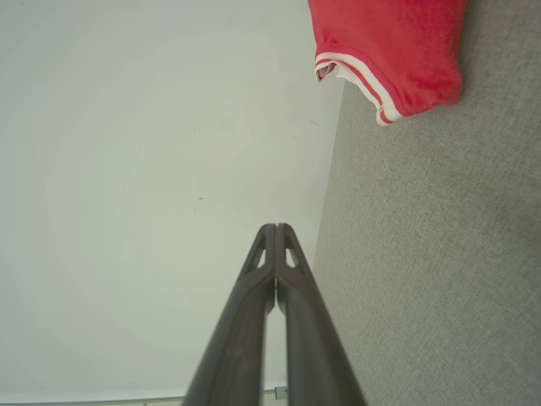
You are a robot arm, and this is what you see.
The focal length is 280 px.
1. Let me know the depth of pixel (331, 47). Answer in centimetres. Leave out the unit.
22.5
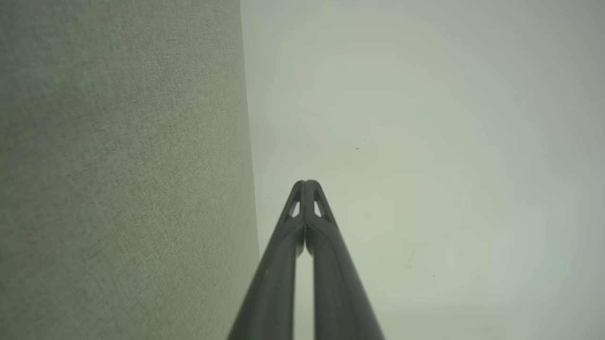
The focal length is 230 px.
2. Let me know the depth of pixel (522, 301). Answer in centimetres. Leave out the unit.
74.0
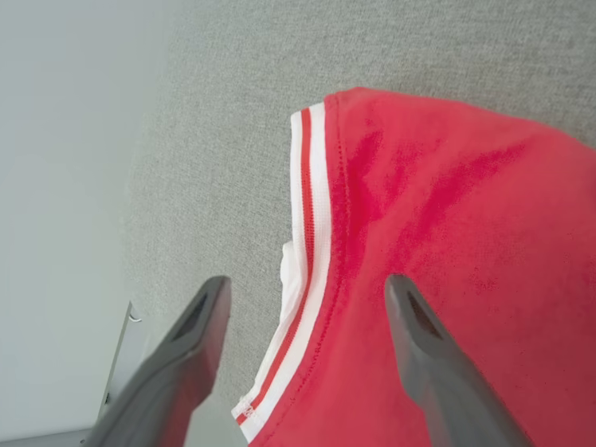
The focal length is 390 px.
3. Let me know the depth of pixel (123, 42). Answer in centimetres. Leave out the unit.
72.9
